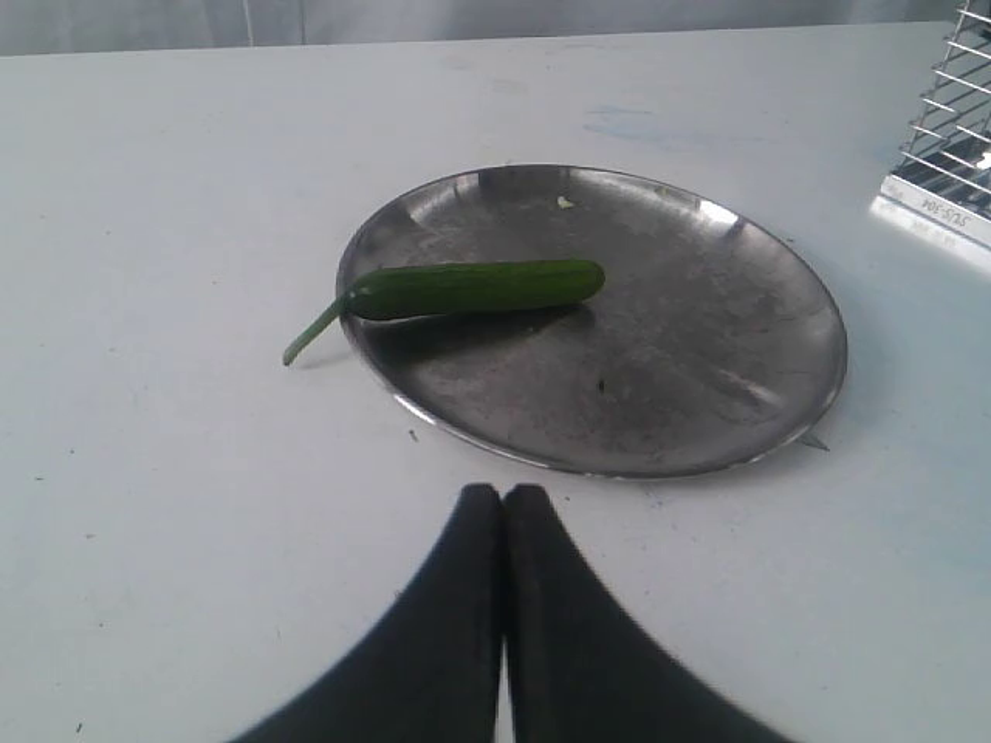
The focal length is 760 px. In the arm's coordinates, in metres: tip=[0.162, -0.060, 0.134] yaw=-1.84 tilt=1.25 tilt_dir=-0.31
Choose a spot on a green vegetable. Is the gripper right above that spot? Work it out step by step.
Green vegetable: pixel (531, 285)
Where the gripper would land: below the image
Offset right in the image ≈ 0.029 m
Offset up in the image ≈ 0.220 m
Image right, in the arm's axes = (cos(yaw), sin(yaw)) = (cos(-1.84), sin(-1.84)) = (-0.266, -0.964)
Image up, in the arm's axes = (-sin(yaw), cos(yaw)) = (0.964, -0.266)
Move = offset right × image right + offset up × image up = 0.029 × (-0.266, -0.964) + 0.220 × (0.964, -0.266) = (0.204, -0.086) m
Target = tip + move = (0.162, -0.060) + (0.204, -0.086) = (0.366, -0.146) m
Length of the move = √(0.204² + (-0.086)²) = 0.221 m
Lined up (within 0.02 m)? 0.221 ≥ 0.02, so no
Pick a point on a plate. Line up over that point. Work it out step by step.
Plate: pixel (703, 359)
Where the gripper would land: below the image
Offset right in the image ≈ 0.110 m
Offset up in the image ≈ 0.195 m
Image right, in the arm's axes = (cos(yaw), sin(yaw)) = (cos(-1.84), sin(-1.84)) = (-0.266, -0.964)
Image up, in the arm's axes = (-sin(yaw), cos(yaw)) = (0.964, -0.266)
Move = offset right × image right + offset up × image up = 0.110 × (-0.266, -0.964) + 0.195 × (0.964, -0.266) = (0.159, -0.158) m
Target = tip + move = (0.162, -0.060) + (0.159, -0.158) = (0.321, -0.218) m
Length of the move = √(0.159² + (-0.158)²) = 0.224 m
Lined up before the move (within 0.02 m)? 0.224 ≥ 0.02, so no
